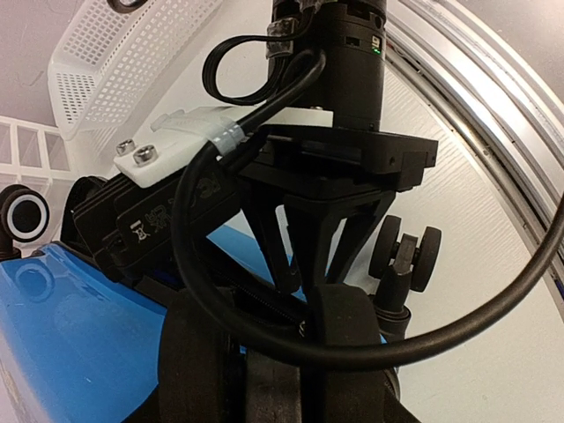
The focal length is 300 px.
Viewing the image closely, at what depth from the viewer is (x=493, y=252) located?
0.229 m

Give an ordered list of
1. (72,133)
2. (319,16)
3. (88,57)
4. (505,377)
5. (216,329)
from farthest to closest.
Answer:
(88,57) → (72,133) → (505,377) → (319,16) → (216,329)

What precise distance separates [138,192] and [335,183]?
0.073 m

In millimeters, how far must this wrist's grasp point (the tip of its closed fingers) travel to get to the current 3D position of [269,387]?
35

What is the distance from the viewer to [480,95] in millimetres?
229

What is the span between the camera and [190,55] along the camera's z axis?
15.57 inches

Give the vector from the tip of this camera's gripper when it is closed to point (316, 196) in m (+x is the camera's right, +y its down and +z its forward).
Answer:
(0.017, -0.057, 0.024)

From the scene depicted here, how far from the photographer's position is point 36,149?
45.6 centimetres

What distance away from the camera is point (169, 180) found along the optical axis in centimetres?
7.7

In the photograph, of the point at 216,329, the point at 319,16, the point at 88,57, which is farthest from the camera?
the point at 88,57

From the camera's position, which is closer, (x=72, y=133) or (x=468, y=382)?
(x=468, y=382)

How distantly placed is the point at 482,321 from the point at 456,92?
0.272 meters

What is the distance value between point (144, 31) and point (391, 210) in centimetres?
36.0

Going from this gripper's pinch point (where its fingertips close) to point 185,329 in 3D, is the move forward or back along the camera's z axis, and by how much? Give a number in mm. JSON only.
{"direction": "back", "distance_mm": 31}

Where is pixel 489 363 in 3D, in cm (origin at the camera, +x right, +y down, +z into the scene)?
(21.8, 15.9, 21.9)

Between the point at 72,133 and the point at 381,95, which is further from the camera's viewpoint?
the point at 72,133

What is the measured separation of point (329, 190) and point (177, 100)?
1.177 feet

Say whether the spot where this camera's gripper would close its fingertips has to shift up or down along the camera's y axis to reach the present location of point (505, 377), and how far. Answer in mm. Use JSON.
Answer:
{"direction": "down", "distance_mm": 123}

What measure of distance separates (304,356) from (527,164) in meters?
0.286

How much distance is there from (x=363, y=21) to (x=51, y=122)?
0.732m

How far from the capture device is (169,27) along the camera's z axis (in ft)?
1.121

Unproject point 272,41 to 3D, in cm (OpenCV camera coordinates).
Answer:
(0.0, -7.1, 11.7)

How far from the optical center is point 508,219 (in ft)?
0.736

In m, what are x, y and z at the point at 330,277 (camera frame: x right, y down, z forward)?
(0.031, 0.039, 0.162)

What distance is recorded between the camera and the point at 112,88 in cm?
35.4

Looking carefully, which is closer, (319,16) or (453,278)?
(319,16)

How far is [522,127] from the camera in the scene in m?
0.210
